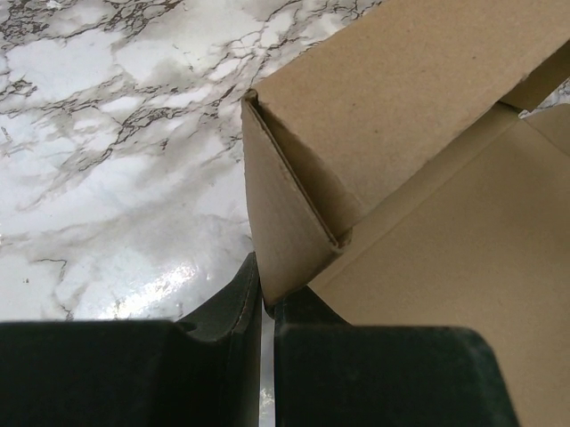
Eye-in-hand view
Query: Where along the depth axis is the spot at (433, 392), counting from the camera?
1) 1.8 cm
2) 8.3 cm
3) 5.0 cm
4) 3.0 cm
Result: 4) 3.0 cm
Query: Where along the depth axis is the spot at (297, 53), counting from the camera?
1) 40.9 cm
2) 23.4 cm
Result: 2) 23.4 cm
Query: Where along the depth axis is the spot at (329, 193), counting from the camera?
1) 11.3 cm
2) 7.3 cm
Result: 2) 7.3 cm
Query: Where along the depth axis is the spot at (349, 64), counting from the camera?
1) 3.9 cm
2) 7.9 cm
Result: 2) 7.9 cm
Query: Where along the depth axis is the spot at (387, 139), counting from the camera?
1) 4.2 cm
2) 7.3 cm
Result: 2) 7.3 cm
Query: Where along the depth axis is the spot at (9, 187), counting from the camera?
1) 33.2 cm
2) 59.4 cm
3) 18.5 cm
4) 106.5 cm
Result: 3) 18.5 cm
